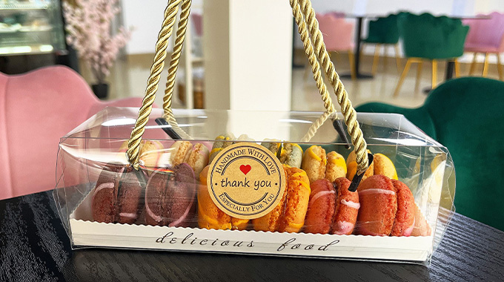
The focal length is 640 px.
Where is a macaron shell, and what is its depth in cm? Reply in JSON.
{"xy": [296, 200], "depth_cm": 43.3}
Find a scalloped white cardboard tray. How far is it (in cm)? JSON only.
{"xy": [241, 240], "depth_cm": 43.9}
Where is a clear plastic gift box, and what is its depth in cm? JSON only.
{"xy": [187, 205], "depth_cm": 44.1}
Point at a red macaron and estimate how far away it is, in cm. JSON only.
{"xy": [171, 197], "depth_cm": 44.0}
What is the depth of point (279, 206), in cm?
43.4
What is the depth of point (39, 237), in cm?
46.6
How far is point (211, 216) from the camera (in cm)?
44.0
